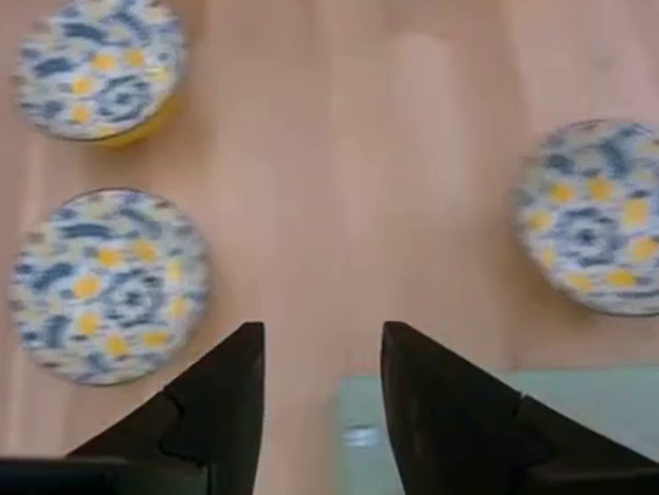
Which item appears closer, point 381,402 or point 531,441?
point 531,441

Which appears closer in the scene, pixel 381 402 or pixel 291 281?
pixel 381 402

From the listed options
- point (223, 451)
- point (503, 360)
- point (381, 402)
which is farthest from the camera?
point (503, 360)

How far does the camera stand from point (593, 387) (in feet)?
0.778

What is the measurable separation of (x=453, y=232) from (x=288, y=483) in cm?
19.9

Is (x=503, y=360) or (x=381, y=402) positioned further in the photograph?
(x=503, y=360)

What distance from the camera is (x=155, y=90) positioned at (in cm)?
42.3

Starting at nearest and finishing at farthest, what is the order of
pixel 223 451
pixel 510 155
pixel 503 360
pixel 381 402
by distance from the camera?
pixel 223 451 → pixel 381 402 → pixel 503 360 → pixel 510 155

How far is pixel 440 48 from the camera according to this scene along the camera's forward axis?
44.7 cm

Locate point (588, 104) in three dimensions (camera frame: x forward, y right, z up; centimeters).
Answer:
(43.2, 18.7, 10.4)

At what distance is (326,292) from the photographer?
15.34 inches

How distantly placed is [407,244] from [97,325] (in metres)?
0.218

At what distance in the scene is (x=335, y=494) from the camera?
351mm

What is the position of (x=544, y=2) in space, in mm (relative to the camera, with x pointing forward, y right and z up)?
(459, 166, 191)

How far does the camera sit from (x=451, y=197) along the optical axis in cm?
41.0

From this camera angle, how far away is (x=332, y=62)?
444 millimetres

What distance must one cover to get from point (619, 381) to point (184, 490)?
233mm

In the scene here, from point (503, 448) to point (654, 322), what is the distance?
371mm

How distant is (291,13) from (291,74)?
58mm

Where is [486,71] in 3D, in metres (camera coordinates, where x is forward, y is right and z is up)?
(0.441, 0.117, 0.133)

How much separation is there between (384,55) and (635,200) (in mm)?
204

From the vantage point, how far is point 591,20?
45.3 cm

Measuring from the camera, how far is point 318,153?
421 mm
